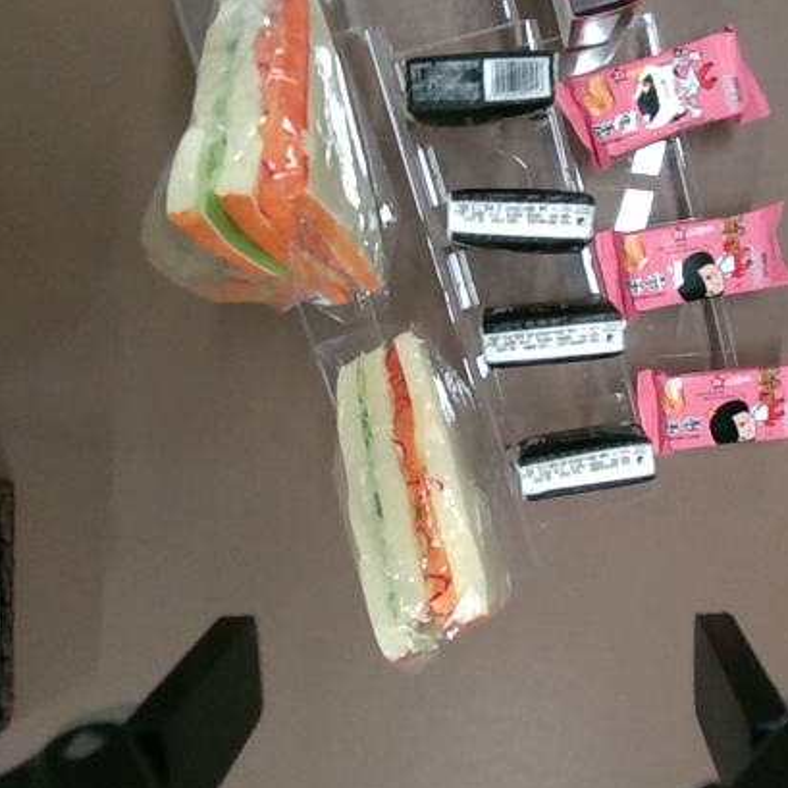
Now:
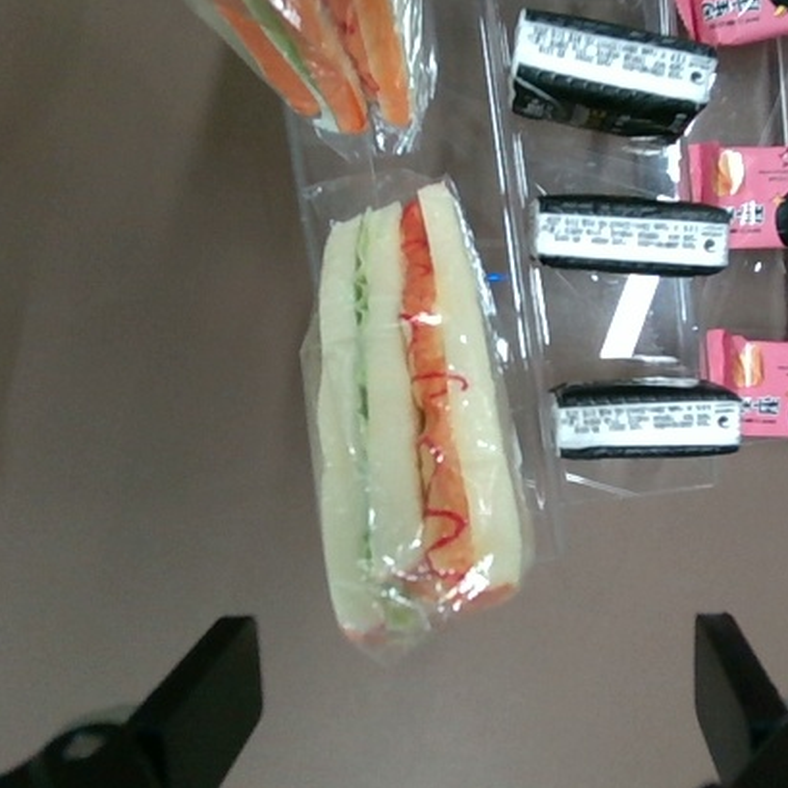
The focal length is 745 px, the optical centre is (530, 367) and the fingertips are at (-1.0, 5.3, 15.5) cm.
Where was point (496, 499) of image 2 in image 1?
[468, 560]
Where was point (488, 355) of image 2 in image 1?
[453, 457]
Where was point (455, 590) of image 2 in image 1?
[451, 621]
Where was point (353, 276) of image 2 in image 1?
[359, 411]
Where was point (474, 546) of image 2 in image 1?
[458, 594]
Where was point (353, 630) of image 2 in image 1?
[392, 656]
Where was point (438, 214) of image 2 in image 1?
[409, 356]
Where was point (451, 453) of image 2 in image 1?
[436, 536]
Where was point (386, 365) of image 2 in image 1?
[389, 476]
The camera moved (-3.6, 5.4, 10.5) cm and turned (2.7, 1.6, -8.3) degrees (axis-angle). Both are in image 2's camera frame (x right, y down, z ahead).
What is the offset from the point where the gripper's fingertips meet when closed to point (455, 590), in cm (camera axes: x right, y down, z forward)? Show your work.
Match in image 1: (451, 621)
Lens distortion: small
With the camera's turn undone = (451, 621) rotated by (-2.7, -1.6, 8.3) degrees = (389, 646)
Parallax in x = 389 - 455 = -66 px
Pixels from centre = 389 - 530 = -141 px
Depth = (focal length × move right - pixels from centre × move ahead) / parallax = (745 × (-3.6) - (-141) × 10.5) / (-66) = (-2682 - (-1480.5)) / (-66) = -1201.5 / (-66) = 18.2 cm
Right of the camera = (x - centre x) × depth / focal length = (455 - 530) × 18.2 / 745 = -1.8 cm
Down from the camera = (y - centre y) × depth / focal length = (590 - 367) × 18.2 / 745 = 5.4 cm
Offset = (right, down, depth) - fingertips = (-1.8, 5.4, 18.2) - (-1.0, 5.3, 15.5) = (-0.8, 0.1, 2.7) cm
Would closing now pinch that exact spot? no
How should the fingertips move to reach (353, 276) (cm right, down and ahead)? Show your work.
Match in image 1: (359, 411)
Lens distortion: small
With the camera's turn undone = (359, 411) rotated by (-2.7, -1.6, 8.3) degrees = (329, 420)
Parallax in y = 420 - 276 = 144 px
Pixels from centre = 420 - 367 = 53 px
Depth = (focal length × move down - pixels from centre × move ahead) / parallax = (745 × 5.4 - 53 × 10.5) / 144 = (4023 - 556.5) / 144 = 3466.5 / 144 = 24.1 cm
Right of the camera = (x - centre x) × depth / focal length = (353 - 530) × 24.1 / 745 = -5.7 cm
Down from the camera = (y - centre y) × depth / focal length = (276 - 367) × 24.1 / 745 = -2.9 cm
Offset = (right, down, depth) - fingertips = (-5.7, -2.9, 24.1) - (-1.0, 5.3, 15.5) = (-4.7, -8.2, 8.6) cm
Would closing now pinch that exact spot? no
